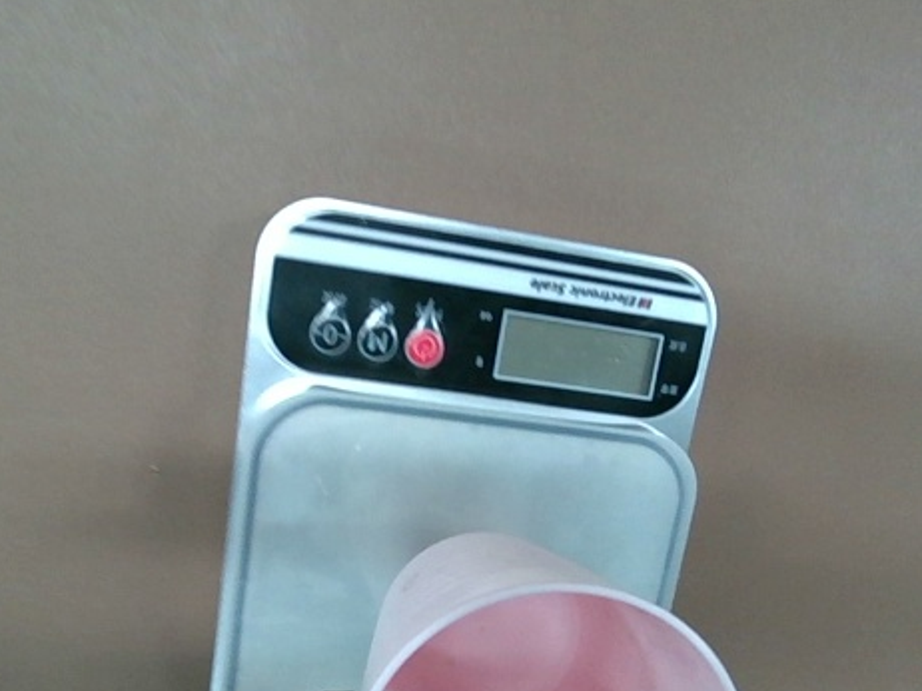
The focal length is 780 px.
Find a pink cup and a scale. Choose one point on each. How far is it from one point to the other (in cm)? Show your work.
Pink cup: pixel (553, 690), depth ≈ 21.7 cm
Scale: pixel (452, 376), depth ≈ 24.1 cm
Difference across the image ≈ 9.4 cm
Depth difference = 24.1 - 21.7 = 2.4 cm
Total distance = √(difference across the image² + depth difference²) = √(9.4² + 2.4²) = 9.7 cm
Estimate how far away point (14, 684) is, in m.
0.262
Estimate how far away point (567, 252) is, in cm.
23.8
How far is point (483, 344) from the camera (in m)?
0.241
